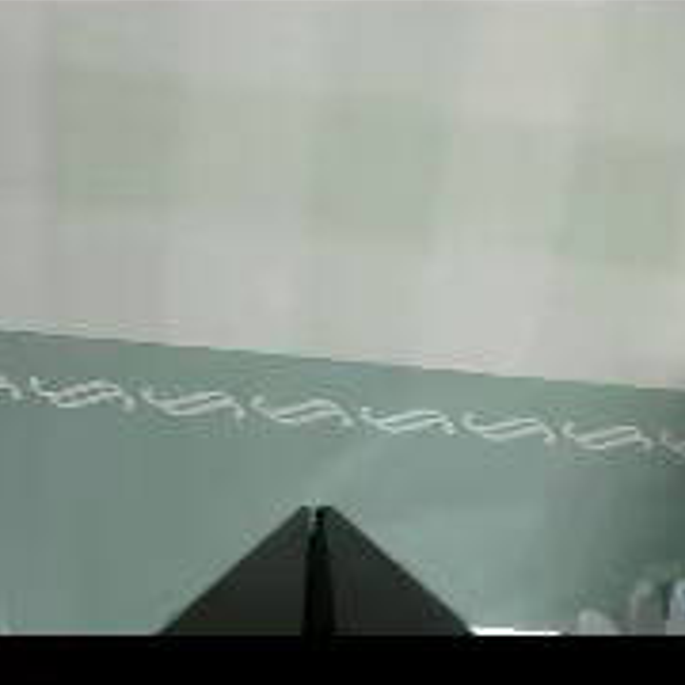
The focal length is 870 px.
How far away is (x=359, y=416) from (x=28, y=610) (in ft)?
0.440

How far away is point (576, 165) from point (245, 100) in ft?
0.350

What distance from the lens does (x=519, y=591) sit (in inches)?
12.72

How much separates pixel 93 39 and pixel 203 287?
7.9 centimetres

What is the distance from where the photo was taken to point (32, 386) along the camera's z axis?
27.8 centimetres

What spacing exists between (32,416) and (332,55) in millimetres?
149

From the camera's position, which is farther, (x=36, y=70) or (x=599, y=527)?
(x=599, y=527)

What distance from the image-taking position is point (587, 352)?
0.301 metres

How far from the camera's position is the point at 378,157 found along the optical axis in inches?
10.75

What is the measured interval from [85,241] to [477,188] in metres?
0.124

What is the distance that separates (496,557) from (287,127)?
0.554 feet

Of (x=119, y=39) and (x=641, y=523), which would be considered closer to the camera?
(x=119, y=39)

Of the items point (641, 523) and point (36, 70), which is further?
point (641, 523)

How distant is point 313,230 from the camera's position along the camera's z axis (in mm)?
276

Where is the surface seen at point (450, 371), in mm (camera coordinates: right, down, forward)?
(37, 10, 296)

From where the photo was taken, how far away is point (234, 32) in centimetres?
25.7

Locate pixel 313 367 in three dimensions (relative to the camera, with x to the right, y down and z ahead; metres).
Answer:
(-0.010, 0.008, 0.289)

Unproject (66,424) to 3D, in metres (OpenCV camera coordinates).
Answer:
(-0.091, 0.027, 0.283)

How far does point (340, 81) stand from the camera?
0.869ft

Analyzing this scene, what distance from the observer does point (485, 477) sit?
308 mm

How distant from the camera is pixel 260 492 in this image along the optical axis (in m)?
0.298
